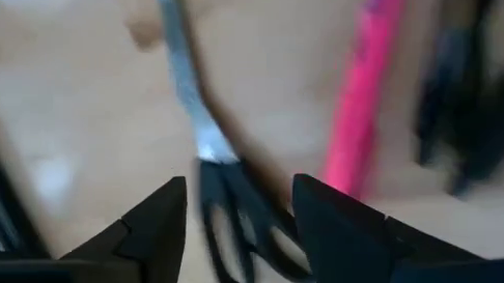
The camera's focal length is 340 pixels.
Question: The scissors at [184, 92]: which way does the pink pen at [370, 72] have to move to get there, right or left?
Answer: left

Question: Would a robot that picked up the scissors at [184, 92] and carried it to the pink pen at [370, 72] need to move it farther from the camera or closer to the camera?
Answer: closer

